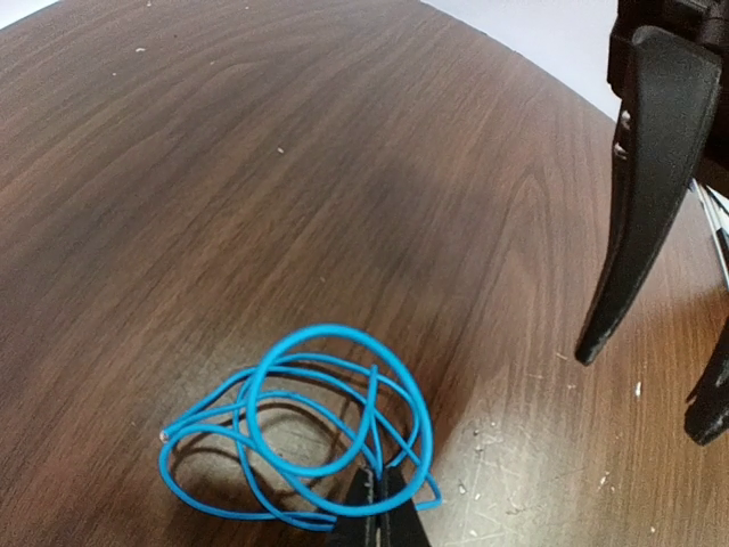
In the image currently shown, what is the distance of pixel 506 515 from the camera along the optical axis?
11.8cm

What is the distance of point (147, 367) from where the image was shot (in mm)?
106

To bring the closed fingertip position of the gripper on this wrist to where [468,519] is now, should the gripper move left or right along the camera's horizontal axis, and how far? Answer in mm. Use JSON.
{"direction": "right", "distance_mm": 32}

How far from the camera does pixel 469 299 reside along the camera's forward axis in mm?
161

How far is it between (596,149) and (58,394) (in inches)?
16.10

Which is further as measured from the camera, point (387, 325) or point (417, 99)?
point (417, 99)

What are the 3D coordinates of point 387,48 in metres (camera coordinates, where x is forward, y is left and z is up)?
(0.265, -0.011, 0.187)

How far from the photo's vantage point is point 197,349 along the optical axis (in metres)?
0.12

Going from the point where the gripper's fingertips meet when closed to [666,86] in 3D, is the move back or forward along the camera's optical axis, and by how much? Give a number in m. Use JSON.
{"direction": "back", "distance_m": 0.040}

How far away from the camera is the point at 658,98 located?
0.06 m

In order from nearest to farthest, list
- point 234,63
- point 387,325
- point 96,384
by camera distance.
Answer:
point 96,384, point 387,325, point 234,63

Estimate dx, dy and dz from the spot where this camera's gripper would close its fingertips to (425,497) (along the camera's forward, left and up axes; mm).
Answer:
(21, -16, -18)

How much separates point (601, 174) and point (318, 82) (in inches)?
9.44

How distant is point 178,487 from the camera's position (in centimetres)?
9.2

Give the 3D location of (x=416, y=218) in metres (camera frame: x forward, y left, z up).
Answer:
(0.175, -0.019, 0.031)

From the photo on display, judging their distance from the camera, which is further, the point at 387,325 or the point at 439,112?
the point at 439,112

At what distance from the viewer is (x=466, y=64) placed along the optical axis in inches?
11.71

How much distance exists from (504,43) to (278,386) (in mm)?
473

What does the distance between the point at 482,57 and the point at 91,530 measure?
430mm

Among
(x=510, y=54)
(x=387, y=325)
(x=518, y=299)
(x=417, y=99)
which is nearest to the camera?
(x=387, y=325)

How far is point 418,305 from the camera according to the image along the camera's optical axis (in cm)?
15.1

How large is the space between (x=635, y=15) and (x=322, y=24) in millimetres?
263

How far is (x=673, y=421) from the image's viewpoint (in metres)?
0.17

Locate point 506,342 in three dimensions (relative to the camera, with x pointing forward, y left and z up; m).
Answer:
(0.156, -0.056, -0.024)

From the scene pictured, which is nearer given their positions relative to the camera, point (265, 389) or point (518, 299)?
point (265, 389)

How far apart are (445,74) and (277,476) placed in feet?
0.96

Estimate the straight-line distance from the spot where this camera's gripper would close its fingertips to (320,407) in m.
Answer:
0.03
